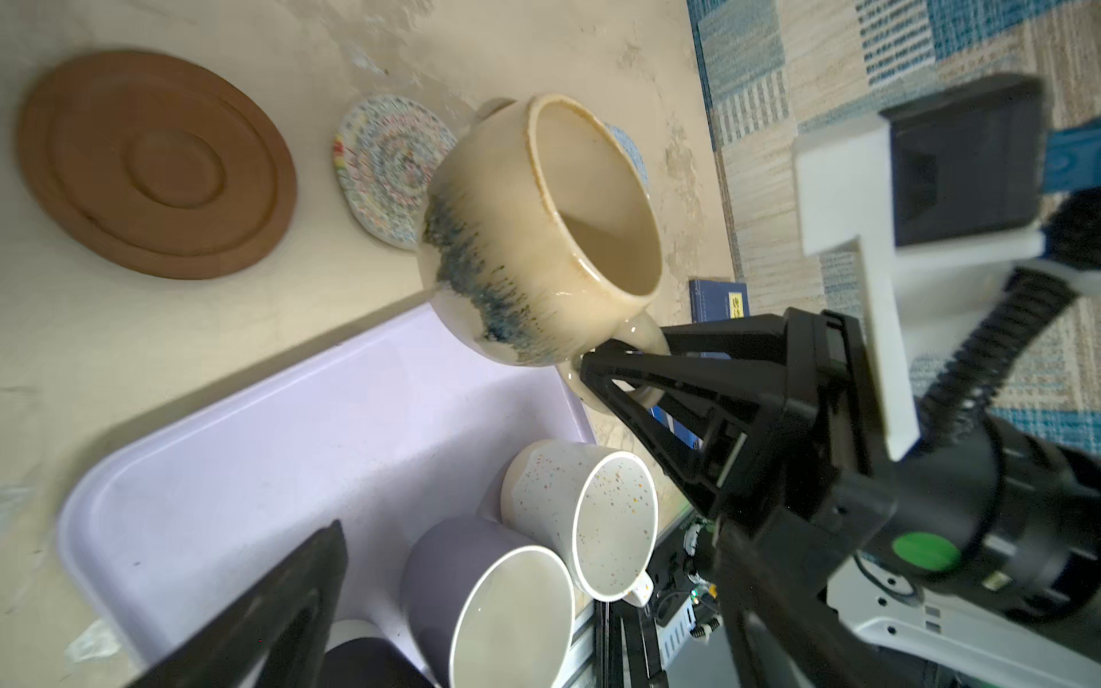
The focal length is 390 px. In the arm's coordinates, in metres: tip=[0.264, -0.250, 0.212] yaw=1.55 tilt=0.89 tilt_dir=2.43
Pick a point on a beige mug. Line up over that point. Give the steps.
Beige mug: at (535, 238)
Spot straight below the gripper: (345, 464)
Offset right in the image ≈ 0.011 m
Offset up in the image ≈ 0.084 m
Image right, in the arm's axes = (cos(yaw), sin(yaw)) = (cos(1.55), sin(1.55)) = (0.021, 1.000)
Image up, in the arm's axes = (-sin(yaw), cos(yaw)) = (-1.000, 0.021)
Move = offset right × image right + offset up × image up = 0.011 × (0.021, 1.000) + 0.084 × (-1.000, 0.021) = (-0.084, 0.013) m
New position = tip + move = (0.264, -0.250) + (-0.084, 0.013) = (0.180, -0.237) m
Length of the move = √((-0.084)² + 0.013²) = 0.085 m
Lined up before the move (within 0.02 m)? 0.085 ≥ 0.02, so no
